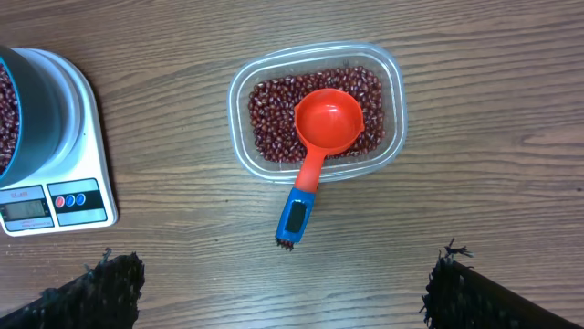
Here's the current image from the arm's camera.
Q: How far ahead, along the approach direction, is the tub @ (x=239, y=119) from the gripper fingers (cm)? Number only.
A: 20
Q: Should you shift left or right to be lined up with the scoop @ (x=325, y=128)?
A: right
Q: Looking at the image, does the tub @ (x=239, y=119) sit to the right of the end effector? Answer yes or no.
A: no
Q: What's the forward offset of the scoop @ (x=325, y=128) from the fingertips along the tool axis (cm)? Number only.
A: 20
